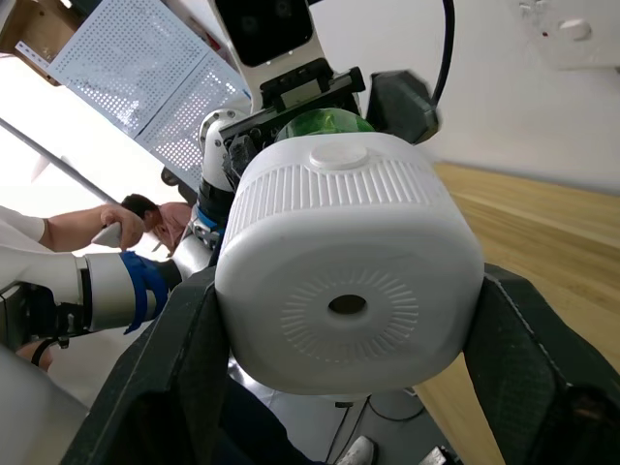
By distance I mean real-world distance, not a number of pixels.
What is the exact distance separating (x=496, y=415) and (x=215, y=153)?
28.0 cm

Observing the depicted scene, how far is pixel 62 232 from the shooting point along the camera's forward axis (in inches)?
33.66

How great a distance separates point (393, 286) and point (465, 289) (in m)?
0.015

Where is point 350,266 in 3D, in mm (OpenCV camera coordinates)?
(8, 7, 76)

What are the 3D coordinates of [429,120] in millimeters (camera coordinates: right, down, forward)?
(38, -36, 123)

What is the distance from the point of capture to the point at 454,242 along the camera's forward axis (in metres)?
0.073

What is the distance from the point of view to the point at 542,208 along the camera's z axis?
0.478 meters

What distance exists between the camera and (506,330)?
0.234 feet

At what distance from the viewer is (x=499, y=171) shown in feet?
2.007

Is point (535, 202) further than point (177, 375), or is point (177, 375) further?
point (535, 202)

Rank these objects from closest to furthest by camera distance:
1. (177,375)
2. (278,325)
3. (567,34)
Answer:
1. (177,375)
2. (278,325)
3. (567,34)

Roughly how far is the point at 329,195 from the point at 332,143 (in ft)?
0.077

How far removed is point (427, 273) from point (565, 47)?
0.358m

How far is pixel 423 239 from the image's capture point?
0.072 metres

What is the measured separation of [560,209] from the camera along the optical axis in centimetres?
45.5

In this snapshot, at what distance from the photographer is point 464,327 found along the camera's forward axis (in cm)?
8.5

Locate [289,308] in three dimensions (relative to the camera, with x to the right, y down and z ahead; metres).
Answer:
(-0.005, 0.017, 0.082)

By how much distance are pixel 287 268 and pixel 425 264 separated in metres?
0.028

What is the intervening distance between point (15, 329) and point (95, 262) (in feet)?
0.236

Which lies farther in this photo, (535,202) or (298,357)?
(535,202)

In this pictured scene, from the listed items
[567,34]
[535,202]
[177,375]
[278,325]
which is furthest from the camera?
[535,202]

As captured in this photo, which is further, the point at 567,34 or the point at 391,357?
the point at 567,34

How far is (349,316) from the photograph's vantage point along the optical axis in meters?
0.087
